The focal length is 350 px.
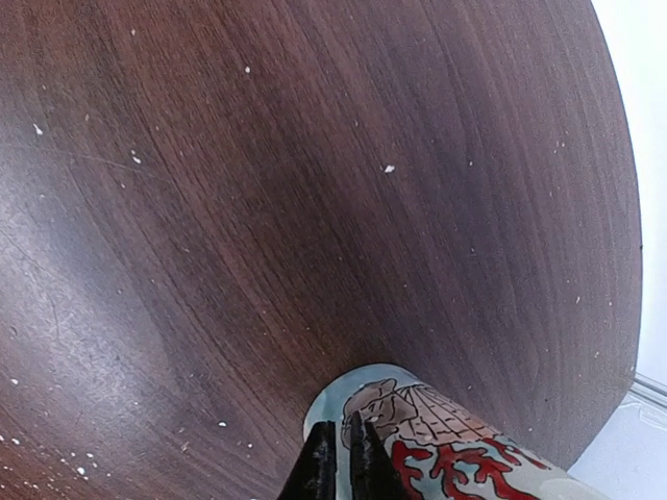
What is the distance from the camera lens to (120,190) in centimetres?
12.2

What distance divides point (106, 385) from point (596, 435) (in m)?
0.651

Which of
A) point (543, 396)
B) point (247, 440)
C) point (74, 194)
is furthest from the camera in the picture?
point (543, 396)

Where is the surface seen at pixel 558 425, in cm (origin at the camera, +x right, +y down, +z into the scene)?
(24.2, 19.6, 30.3)

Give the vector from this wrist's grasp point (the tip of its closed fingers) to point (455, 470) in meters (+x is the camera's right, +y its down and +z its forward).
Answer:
(0.037, 0.018, 0.004)

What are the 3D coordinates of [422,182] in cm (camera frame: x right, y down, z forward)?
(4.2, -3.3, 17.4)

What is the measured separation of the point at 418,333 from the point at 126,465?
7.03 inches

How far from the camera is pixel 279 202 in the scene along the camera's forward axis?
0.148 m

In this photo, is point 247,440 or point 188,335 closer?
point 188,335

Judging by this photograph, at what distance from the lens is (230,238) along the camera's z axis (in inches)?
5.64

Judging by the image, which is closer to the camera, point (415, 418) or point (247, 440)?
point (415, 418)

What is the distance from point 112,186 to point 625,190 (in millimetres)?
410

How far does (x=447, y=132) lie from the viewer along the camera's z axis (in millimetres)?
174

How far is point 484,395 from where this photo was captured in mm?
229

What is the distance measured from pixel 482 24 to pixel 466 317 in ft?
0.590

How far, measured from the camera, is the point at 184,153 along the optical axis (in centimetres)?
12.9

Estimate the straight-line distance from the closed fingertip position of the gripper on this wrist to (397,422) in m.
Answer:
0.047

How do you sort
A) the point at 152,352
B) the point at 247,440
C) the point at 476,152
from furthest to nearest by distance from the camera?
1. the point at 476,152
2. the point at 247,440
3. the point at 152,352

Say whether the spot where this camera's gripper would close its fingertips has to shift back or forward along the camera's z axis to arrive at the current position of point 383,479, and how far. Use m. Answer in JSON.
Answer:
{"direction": "back", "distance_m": 0.030}

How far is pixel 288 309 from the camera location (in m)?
0.159

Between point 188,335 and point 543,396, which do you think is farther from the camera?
point 543,396

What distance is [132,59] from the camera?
11.2 cm

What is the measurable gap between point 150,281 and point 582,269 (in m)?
0.311

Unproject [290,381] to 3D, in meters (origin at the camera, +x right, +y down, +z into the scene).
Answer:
(-0.024, 0.066, 0.166)

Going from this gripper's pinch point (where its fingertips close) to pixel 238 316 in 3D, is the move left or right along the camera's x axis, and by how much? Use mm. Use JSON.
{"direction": "left", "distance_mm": 46}

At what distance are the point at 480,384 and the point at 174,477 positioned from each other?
207mm

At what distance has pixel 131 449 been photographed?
14.0 centimetres
